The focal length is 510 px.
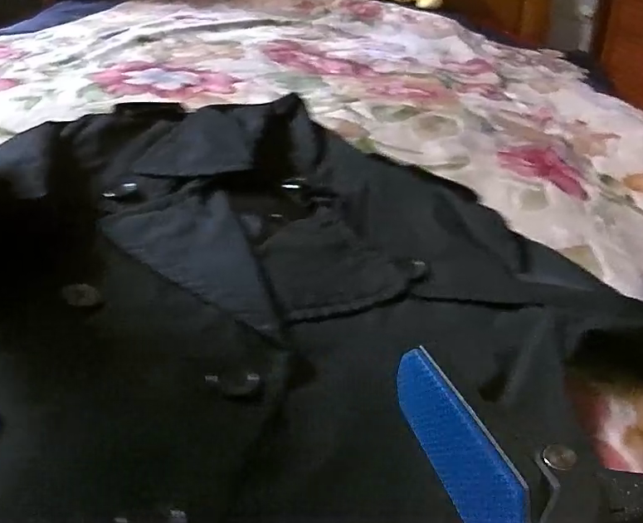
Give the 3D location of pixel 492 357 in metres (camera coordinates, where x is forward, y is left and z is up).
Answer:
(0.284, -0.101, -0.056)

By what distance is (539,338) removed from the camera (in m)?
0.288

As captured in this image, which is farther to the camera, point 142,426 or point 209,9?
point 209,9

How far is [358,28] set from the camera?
1250 millimetres

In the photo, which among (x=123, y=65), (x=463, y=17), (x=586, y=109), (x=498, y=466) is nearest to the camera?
(x=498, y=466)

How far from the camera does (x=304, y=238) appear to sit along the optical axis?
1.209 feet

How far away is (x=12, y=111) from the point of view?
0.478 m

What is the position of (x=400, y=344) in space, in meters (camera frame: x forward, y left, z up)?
(0.295, -0.047, -0.048)

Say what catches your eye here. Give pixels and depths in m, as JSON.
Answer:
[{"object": "black double-breasted coat", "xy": [187, 299], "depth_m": 0.289}, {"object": "floral bedspread", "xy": [353, 67], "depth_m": 0.894}]

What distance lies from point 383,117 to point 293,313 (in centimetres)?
41.9

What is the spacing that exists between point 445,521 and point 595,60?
5.227ft

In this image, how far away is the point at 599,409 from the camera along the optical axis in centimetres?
27.9

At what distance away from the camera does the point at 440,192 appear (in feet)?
1.414

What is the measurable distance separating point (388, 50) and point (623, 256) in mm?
830

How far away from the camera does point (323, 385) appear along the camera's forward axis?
0.259m

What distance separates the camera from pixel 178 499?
0.584ft

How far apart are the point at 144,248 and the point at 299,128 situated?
0.792 feet

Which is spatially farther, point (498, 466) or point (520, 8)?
point (520, 8)
